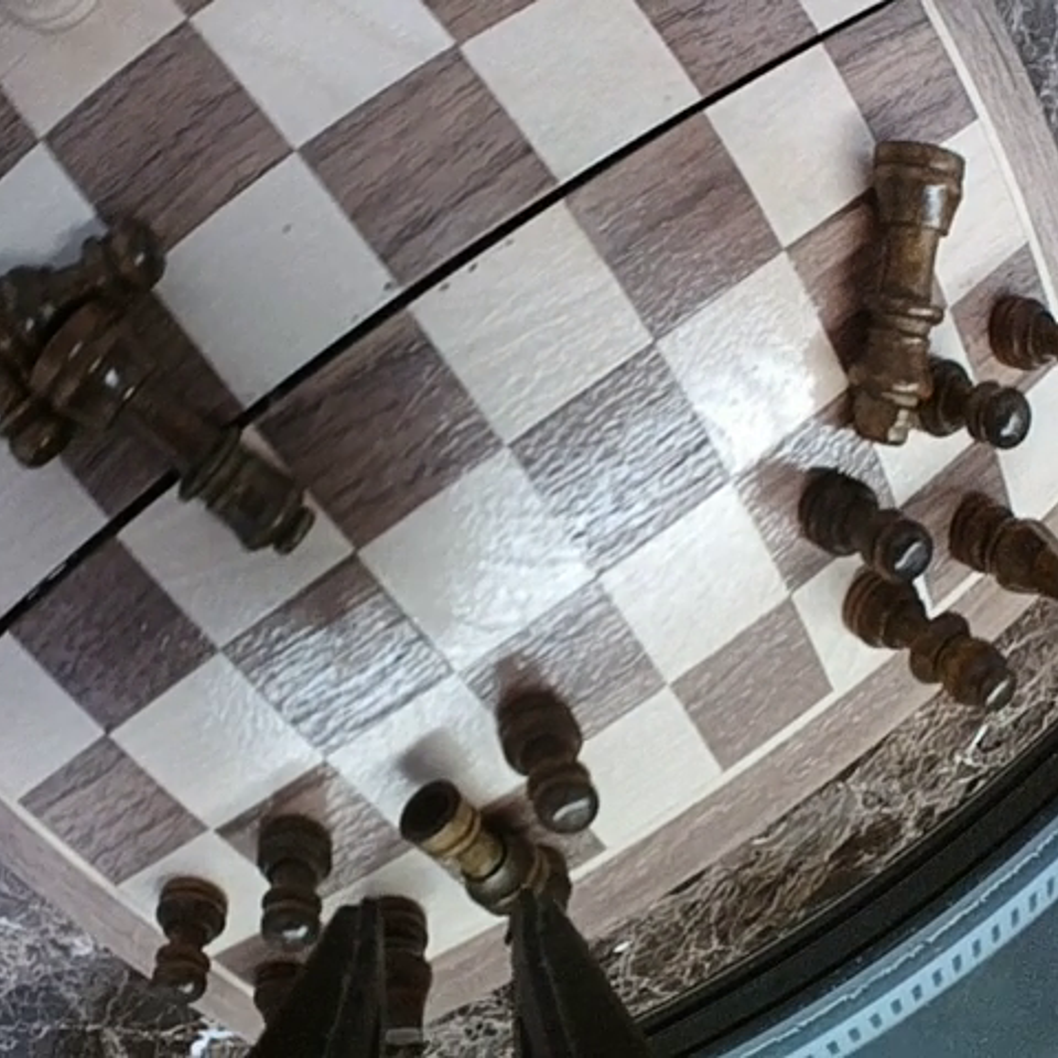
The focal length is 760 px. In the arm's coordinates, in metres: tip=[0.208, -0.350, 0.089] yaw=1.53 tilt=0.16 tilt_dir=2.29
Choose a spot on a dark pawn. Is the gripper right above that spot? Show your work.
Dark pawn: pixel (843, 519)
Going straight down, the gripper lands at: (414, 738)
Offset right in the picture ≈ 0.077 m
Offset up in the picture ≈ 0.042 m
Picture right, in the arm's axes = (cos(yaw), sin(yaw)) = (cos(1.53), sin(1.53)) = (0.041, 0.999)
Picture up, in the arm's axes = (-sin(yaw), cos(yaw)) = (-0.999, 0.041)
Move = offset right × picture right + offset up × picture up = 0.077 × (0.041, 0.999) + 0.042 × (-0.999, 0.041) = (-0.039, 0.079) m
Goal = tip + move = (0.208, -0.350) + (-0.039, 0.079) = (0.169, -0.271) m
Length of the move = √((-0.039)² + 0.079²) = 0.088 m
Lined up (within 0.02 m)? 0.088 ≥ 0.02, so no
